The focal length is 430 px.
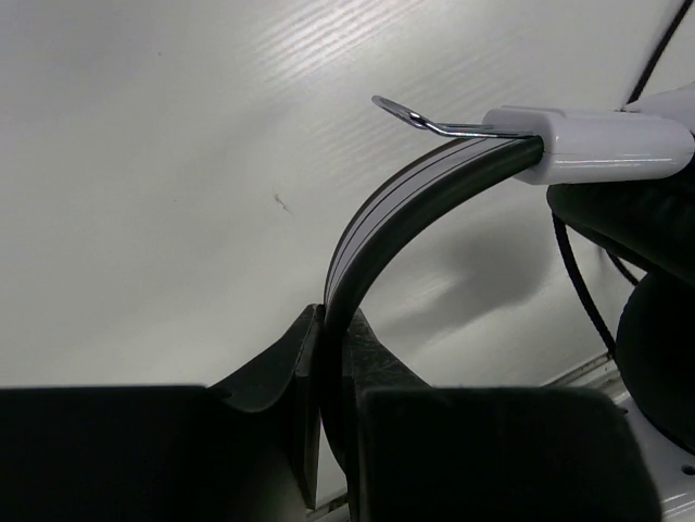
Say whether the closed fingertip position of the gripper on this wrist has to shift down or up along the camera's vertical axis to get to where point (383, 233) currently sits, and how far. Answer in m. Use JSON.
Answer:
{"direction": "up", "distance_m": 0.025}

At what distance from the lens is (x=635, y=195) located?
11.4cm

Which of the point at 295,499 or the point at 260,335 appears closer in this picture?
the point at 295,499

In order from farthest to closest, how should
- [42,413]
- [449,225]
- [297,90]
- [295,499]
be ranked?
[449,225] > [297,90] > [295,499] > [42,413]

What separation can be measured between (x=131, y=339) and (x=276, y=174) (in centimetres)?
13.2

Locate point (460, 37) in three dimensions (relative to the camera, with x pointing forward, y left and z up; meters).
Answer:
(0.240, -0.063, 0.130)

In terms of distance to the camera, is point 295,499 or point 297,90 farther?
point 297,90

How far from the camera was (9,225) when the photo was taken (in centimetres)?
23.7

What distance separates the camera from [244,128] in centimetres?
23.9

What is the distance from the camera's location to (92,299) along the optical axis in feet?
0.815

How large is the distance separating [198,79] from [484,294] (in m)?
0.210

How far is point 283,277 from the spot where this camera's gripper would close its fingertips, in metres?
0.112

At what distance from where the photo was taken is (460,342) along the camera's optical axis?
0.272m

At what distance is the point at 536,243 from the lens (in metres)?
0.264

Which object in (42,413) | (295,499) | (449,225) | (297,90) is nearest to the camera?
(42,413)

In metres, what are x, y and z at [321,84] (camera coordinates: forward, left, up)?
(0.238, 0.016, 0.103)

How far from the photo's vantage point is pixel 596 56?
0.247 meters

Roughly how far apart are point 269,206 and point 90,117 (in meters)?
0.108

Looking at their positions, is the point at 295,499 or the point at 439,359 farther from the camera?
the point at 439,359

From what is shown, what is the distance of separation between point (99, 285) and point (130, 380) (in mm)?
61

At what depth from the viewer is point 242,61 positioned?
0.233 meters

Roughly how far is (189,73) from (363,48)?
97 millimetres

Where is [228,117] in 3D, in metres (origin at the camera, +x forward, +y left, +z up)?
(0.237, 0.068, 0.083)

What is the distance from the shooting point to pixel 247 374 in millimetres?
86

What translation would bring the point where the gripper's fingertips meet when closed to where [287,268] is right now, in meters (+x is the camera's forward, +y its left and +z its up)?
(0.105, 0.032, 0.016)

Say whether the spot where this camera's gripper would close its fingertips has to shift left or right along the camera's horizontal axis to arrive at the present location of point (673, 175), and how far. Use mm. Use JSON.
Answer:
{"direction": "right", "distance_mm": 89}

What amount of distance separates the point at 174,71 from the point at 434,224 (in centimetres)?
17.1
